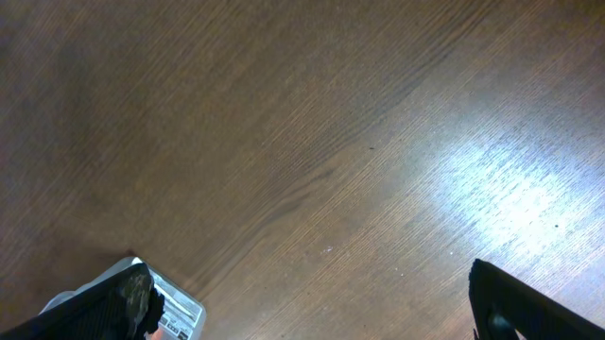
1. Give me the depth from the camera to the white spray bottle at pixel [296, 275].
No white spray bottle in view.
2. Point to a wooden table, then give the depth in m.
[312, 143], 0.313m
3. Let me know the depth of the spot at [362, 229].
~0.331m.
